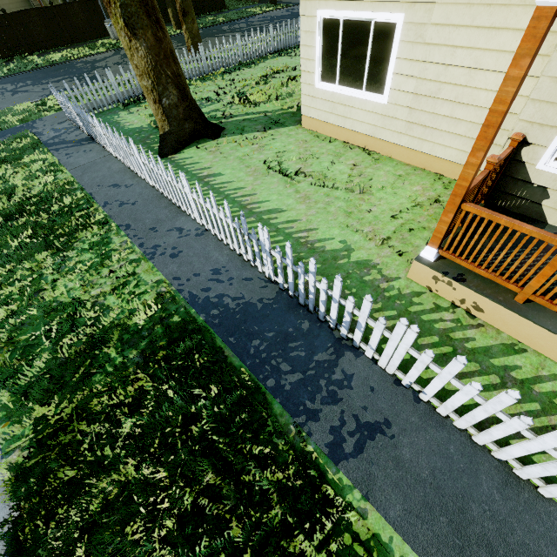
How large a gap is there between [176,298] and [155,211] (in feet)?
8.70

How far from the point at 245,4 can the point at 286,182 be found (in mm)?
31651

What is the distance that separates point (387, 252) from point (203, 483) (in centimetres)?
402

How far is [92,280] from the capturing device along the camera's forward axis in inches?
194

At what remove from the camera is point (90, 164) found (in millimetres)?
7730

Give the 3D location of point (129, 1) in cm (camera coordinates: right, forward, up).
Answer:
(-312, 583, 580)

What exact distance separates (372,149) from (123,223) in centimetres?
594

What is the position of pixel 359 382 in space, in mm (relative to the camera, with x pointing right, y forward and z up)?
(988, 3418, -1276)

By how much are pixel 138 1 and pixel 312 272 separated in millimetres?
7110

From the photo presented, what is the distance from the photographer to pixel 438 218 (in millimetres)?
5051

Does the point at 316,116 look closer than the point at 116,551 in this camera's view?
No

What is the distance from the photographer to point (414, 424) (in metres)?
3.08

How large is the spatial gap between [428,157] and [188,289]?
18.2 feet

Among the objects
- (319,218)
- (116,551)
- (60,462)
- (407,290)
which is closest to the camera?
(116,551)

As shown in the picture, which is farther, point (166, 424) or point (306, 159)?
point (306, 159)

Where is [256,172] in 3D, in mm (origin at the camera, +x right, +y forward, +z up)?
(-527, 6609, 2509)

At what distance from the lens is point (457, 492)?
2688 mm

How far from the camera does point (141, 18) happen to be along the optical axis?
604cm

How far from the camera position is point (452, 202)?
328 centimetres

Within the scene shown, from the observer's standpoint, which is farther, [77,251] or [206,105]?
[206,105]

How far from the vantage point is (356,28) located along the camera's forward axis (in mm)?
5520

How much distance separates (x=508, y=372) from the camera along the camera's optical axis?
3.32m

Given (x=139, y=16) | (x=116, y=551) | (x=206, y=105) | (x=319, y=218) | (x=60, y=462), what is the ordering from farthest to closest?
1. (x=206, y=105)
2. (x=139, y=16)
3. (x=319, y=218)
4. (x=60, y=462)
5. (x=116, y=551)
